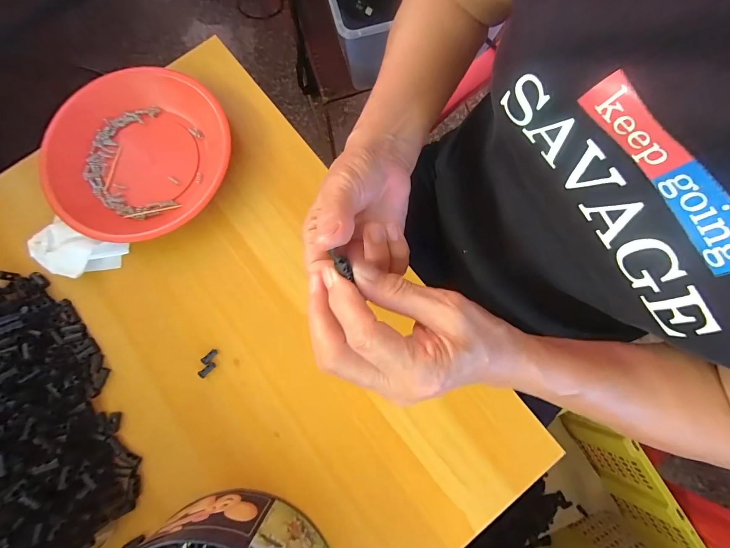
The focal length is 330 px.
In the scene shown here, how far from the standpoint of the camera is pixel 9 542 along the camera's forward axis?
0.260 metres

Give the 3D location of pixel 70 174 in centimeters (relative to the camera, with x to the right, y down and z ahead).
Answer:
(-31.7, -10.7, 36.0)

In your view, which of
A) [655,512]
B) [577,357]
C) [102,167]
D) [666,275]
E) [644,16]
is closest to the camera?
[644,16]

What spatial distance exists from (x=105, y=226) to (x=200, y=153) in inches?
4.87

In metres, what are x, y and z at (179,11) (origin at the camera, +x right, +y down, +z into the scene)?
(-0.581, -0.822, 1.047)

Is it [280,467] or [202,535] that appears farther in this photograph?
[280,467]

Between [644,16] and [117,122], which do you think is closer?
[644,16]

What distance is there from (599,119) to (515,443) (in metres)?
0.285

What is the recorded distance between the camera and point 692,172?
157 millimetres

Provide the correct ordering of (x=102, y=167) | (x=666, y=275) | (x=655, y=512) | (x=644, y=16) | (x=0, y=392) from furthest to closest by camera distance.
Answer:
1. (x=655, y=512)
2. (x=102, y=167)
3. (x=0, y=392)
4. (x=666, y=275)
5. (x=644, y=16)

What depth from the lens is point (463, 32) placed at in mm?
300

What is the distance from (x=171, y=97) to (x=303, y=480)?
1.408ft

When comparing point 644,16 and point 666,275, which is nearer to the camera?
point 644,16

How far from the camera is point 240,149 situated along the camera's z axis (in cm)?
38.6

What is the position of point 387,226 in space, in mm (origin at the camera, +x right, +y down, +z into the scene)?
(16, -33, 234)

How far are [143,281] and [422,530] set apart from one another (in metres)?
0.364

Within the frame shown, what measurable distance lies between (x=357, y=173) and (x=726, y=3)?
178mm

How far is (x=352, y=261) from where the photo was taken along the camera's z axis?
7.73 inches

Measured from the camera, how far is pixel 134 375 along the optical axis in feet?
1.090

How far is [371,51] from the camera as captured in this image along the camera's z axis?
502mm

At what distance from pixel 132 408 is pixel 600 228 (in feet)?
1.382

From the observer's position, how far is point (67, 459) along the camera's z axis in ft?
0.960

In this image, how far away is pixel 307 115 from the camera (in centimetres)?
97.9
